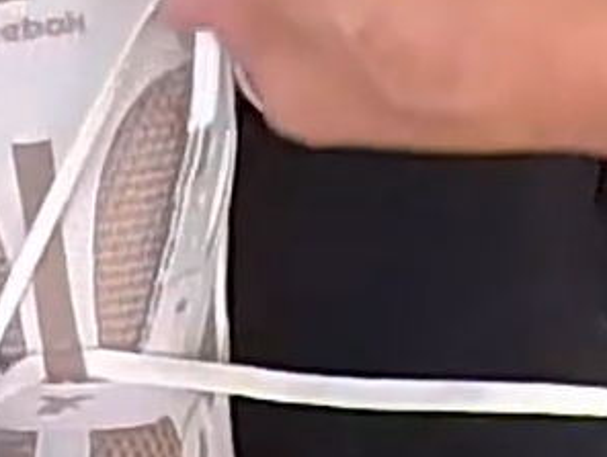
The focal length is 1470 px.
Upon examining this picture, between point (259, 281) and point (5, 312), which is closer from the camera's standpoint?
point (5, 312)

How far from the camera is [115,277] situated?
385 millimetres

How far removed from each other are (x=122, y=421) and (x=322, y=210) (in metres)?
0.09

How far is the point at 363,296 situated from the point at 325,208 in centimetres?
2.9

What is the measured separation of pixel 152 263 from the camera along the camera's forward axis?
1.272 ft

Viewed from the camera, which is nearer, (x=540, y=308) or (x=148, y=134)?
(x=148, y=134)

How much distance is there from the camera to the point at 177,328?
1.286 feet

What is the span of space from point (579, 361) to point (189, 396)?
0.432 feet

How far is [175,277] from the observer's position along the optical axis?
1.280 feet

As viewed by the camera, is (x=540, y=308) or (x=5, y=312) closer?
(x=5, y=312)

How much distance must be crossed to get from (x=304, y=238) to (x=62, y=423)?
98 millimetres

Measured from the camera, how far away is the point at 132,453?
0.39 metres

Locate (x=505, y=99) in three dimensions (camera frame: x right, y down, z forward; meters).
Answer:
(0.038, -0.024, 0.284)

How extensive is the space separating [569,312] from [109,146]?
0.536 ft

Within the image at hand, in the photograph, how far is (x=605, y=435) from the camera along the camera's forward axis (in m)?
0.45

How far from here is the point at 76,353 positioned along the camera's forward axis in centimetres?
38.5

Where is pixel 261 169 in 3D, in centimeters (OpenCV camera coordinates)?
(-1.2, -1.7, 43.4)

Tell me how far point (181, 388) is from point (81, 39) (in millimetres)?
97

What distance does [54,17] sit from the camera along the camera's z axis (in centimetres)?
38.0

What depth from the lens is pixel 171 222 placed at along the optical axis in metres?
0.39

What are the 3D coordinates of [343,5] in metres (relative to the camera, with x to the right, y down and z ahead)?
(0.007, -0.043, 0.284)
